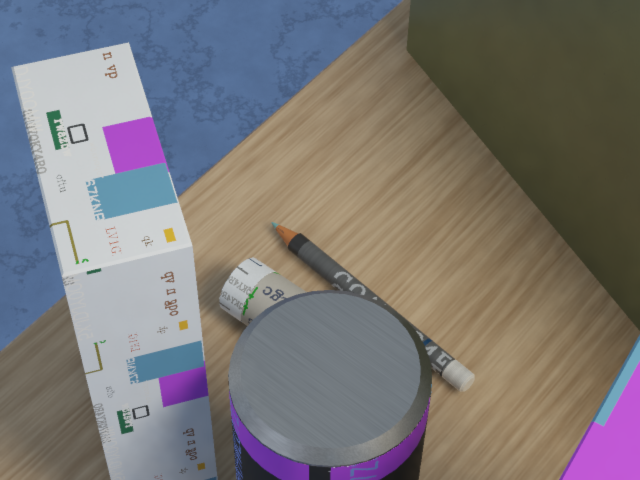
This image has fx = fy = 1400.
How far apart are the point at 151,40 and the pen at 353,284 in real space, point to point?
106.8 cm

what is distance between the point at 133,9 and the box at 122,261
128.5 cm

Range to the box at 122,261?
40.9 cm

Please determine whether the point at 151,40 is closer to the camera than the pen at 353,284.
No

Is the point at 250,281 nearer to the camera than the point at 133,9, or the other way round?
The point at 250,281

